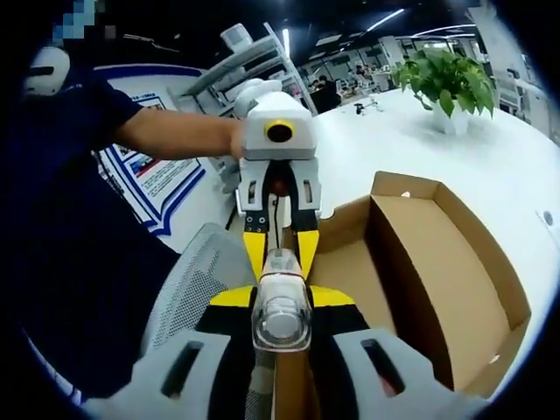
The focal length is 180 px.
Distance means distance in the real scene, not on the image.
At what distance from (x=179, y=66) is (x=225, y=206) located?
8.119 feet

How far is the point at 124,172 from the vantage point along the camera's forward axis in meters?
1.086

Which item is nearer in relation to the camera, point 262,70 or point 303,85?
point 303,85

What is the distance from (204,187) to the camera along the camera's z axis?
2.065 meters

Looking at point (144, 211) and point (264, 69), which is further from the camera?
point (264, 69)

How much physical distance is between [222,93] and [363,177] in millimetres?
3869

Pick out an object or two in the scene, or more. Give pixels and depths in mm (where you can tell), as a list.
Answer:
- open cardboard shoe box (437, 262)
- white table (411, 149): 441 mm
- potted plant (440, 83)

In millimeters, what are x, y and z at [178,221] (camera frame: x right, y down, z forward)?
(-967, 138, 1547)

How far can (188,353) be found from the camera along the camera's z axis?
0.146 ft

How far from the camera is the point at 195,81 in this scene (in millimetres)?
1778

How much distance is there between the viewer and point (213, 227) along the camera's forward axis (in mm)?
313

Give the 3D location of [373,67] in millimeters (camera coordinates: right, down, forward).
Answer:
(3238, -4881, 4462)

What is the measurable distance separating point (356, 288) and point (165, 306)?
0.284m

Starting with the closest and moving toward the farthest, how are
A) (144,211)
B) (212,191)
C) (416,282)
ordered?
(416,282) < (144,211) < (212,191)

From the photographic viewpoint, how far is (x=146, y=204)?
125.7 centimetres

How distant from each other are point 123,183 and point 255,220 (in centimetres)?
153.5

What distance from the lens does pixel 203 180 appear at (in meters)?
2.077

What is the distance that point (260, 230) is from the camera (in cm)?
16.6
